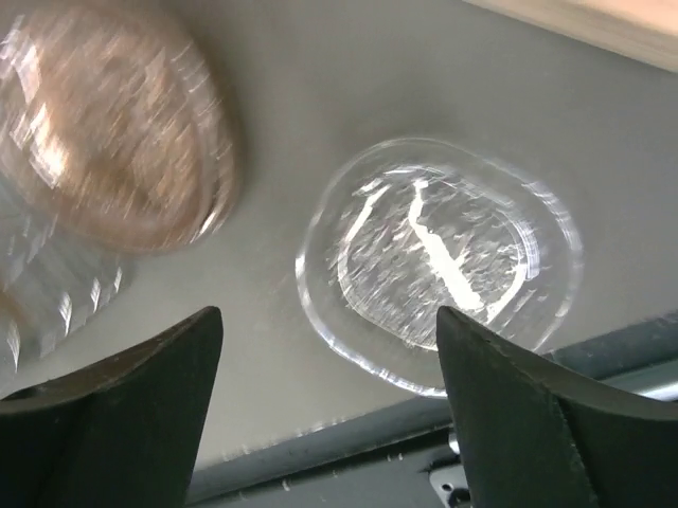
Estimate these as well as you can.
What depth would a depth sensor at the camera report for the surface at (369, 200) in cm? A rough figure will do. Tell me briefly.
25 cm, roughly.
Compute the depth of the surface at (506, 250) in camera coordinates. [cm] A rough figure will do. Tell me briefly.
That's 23 cm.
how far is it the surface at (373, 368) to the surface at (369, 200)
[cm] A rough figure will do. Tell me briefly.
Looks like 12 cm.
